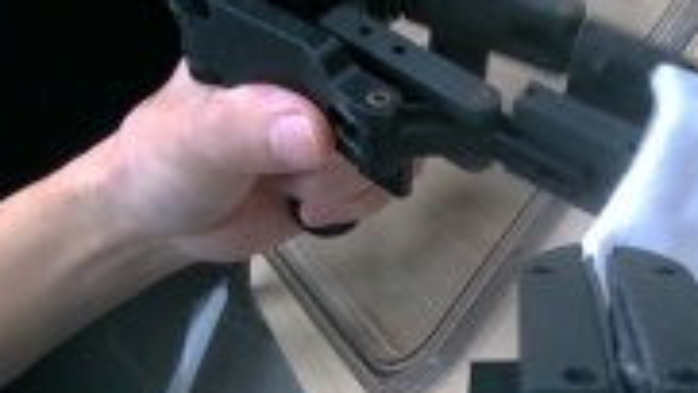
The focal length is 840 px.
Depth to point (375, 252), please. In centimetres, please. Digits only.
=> 33.6
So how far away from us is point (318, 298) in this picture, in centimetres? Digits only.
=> 34.8
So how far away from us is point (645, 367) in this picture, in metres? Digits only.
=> 0.082
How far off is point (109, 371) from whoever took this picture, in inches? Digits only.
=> 19.1
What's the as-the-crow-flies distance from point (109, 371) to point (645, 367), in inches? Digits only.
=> 17.3
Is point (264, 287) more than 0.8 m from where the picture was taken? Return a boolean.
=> False
